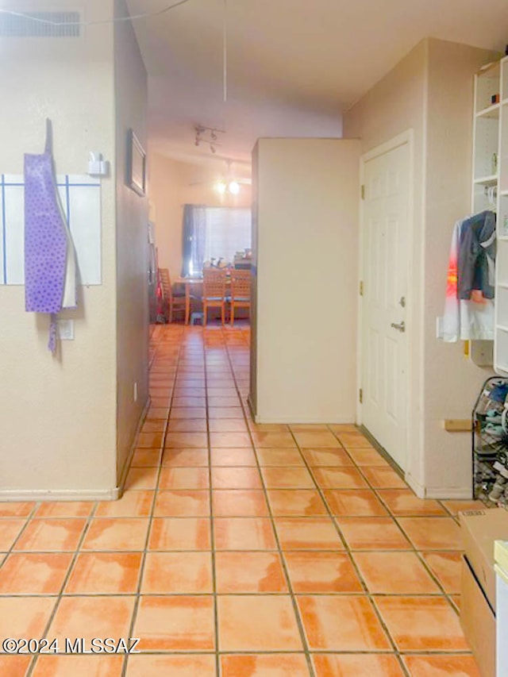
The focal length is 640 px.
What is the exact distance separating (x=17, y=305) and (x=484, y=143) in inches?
94.1

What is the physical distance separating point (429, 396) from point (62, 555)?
1881 mm

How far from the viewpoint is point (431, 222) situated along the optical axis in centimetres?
317

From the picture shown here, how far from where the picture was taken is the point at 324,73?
3951 mm

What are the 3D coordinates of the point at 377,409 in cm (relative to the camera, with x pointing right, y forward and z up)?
(80, 414, -46)

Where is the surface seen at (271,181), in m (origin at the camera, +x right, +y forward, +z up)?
(0.12, 4.46, 1.10)

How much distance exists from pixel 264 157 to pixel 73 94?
1725 millimetres

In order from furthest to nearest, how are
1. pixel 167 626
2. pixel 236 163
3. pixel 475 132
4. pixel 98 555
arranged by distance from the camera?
pixel 236 163, pixel 475 132, pixel 98 555, pixel 167 626

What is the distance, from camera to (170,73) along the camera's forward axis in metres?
4.70

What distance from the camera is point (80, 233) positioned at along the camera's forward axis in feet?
10.0

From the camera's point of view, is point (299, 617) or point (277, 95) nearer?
point (299, 617)

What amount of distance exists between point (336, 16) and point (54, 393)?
2.26 metres

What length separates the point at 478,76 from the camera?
3.08 meters

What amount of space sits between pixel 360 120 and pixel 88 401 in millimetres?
2708

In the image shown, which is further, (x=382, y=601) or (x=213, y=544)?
(x=213, y=544)

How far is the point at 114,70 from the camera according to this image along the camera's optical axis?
3023 mm

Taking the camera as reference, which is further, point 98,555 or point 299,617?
point 98,555

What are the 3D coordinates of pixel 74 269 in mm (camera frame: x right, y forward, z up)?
(-847, 3010, 325)

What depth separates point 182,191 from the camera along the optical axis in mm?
11125

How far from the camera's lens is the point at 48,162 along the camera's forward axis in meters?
2.96

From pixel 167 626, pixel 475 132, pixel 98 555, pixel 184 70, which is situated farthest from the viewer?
pixel 184 70

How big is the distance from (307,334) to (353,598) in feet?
8.16

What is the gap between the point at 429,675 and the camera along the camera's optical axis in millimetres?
1887
